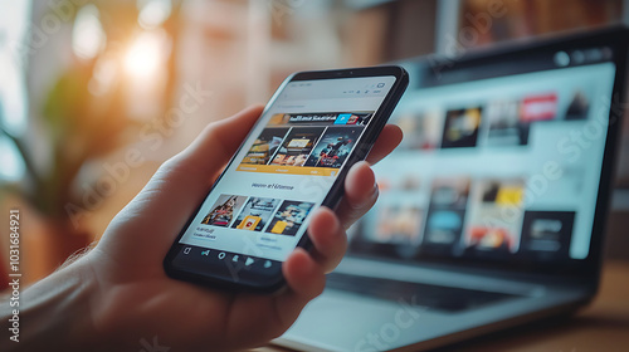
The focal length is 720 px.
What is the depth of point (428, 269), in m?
0.583
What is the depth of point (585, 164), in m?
0.506
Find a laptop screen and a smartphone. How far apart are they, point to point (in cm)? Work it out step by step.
Laptop screen: at (495, 159), depth ≈ 56.6 cm
Smartphone: at (284, 176), depth ≈ 38.5 cm
Offset across the image ≈ 15.8 cm
Depth offset = 56.6 - 38.5 = 18.1 cm
Distance = √(offset across the image² + depth offset²) = √(15.8² + 18.1²) = 24.0 cm
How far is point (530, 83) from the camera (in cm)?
55.9
